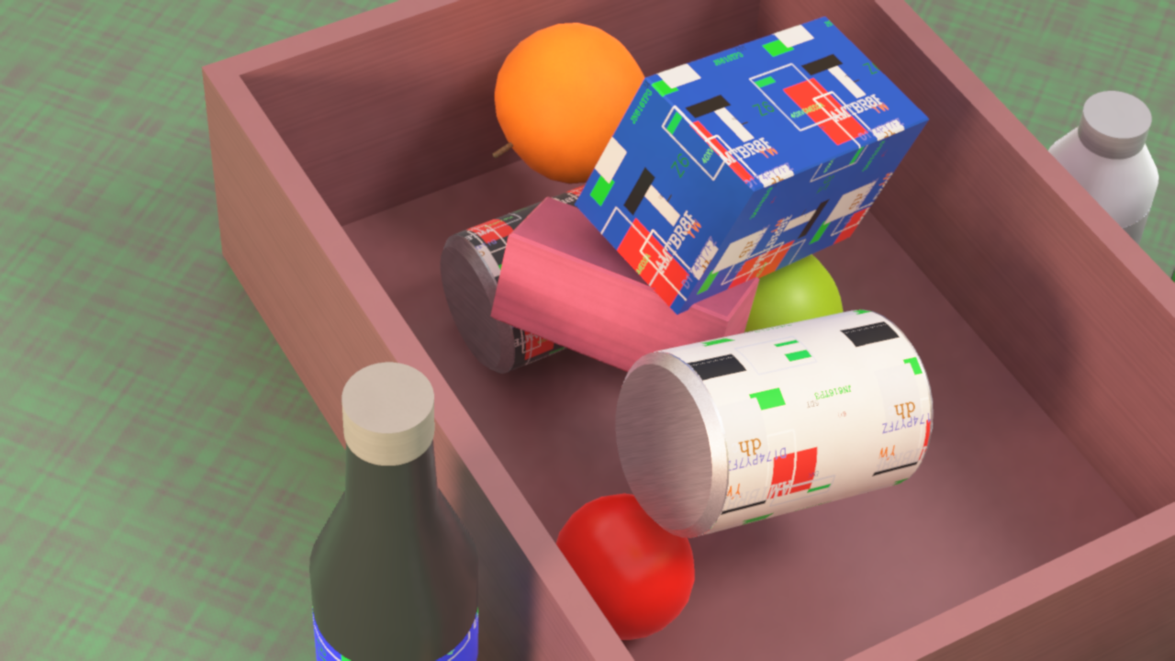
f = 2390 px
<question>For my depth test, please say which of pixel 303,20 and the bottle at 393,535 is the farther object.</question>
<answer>pixel 303,20</answer>
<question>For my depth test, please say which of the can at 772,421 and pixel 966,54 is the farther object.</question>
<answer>pixel 966,54</answer>
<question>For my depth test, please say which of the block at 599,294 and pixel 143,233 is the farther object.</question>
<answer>pixel 143,233</answer>
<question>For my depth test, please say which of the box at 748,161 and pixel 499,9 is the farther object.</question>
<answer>pixel 499,9</answer>
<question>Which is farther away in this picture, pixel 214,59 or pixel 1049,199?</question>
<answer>pixel 214,59</answer>
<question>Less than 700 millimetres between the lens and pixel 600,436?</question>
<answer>no</answer>
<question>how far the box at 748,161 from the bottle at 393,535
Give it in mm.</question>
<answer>221 millimetres</answer>
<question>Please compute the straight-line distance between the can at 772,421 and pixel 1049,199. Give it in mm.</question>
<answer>185 millimetres</answer>
